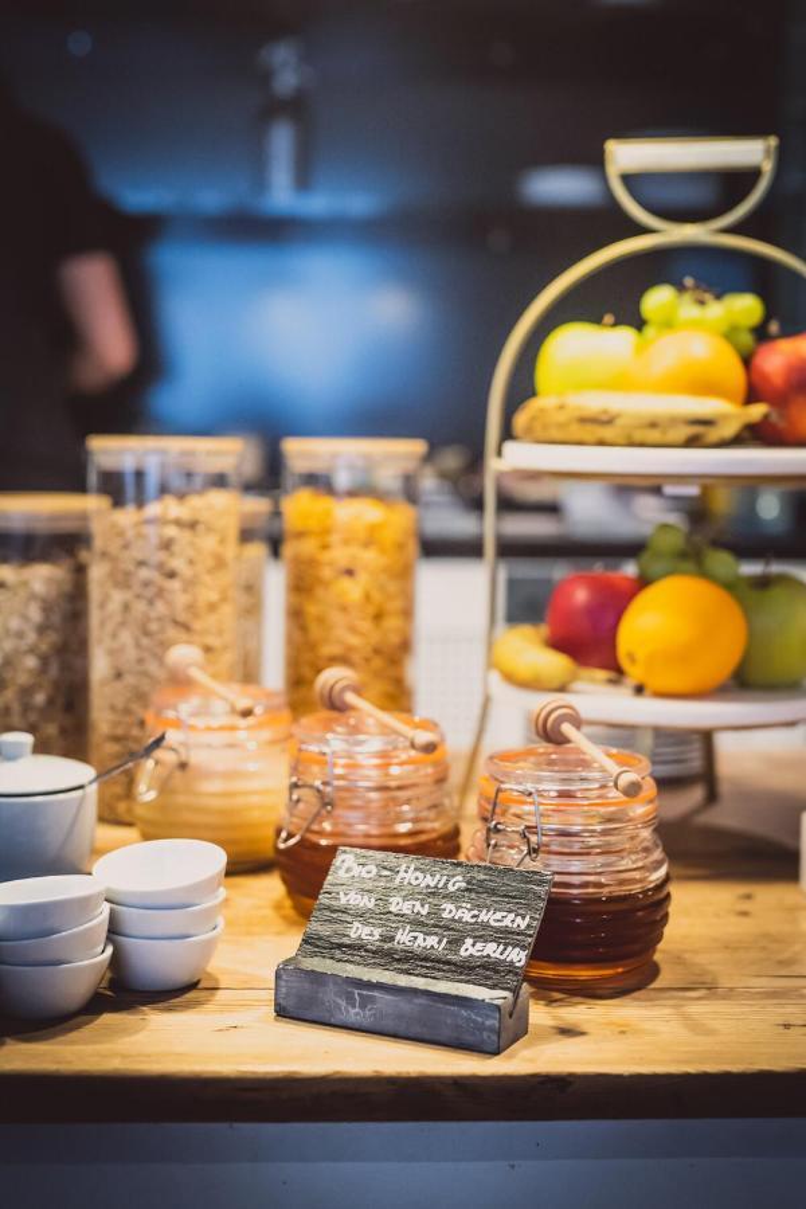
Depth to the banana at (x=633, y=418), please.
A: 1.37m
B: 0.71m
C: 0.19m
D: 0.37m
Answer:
A
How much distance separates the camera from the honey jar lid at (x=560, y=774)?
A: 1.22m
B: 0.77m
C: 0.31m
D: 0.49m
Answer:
A
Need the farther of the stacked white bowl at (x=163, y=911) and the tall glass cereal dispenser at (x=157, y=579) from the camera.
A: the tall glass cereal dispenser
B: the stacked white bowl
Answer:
A
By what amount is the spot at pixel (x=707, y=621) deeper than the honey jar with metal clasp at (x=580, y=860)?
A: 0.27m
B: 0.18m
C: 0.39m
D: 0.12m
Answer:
B
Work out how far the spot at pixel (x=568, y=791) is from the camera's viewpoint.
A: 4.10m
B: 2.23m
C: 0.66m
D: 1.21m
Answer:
D
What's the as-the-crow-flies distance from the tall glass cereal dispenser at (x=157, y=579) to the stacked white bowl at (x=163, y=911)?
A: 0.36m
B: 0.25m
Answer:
A
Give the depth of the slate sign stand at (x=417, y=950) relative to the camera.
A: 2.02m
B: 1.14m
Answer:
B
